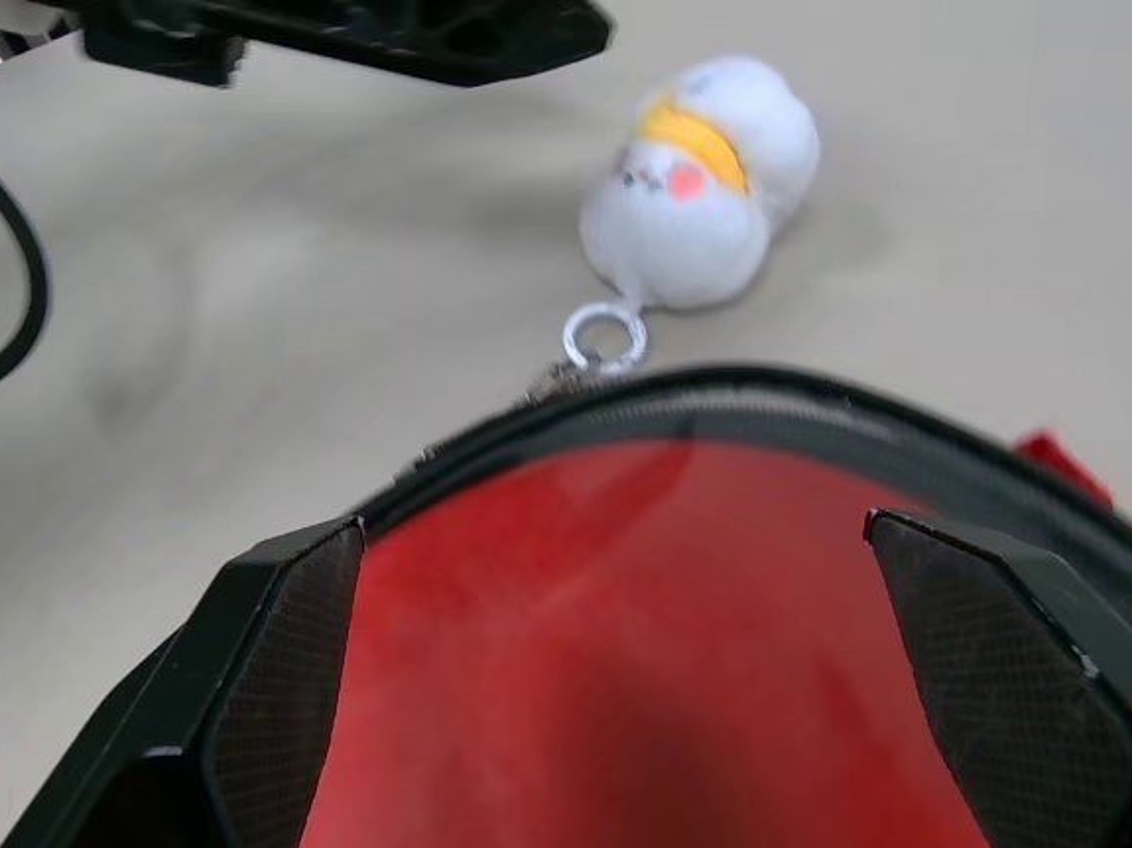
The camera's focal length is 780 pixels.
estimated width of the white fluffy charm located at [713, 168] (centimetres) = 4.8
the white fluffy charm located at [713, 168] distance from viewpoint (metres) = 0.201
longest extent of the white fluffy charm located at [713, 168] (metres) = 0.076
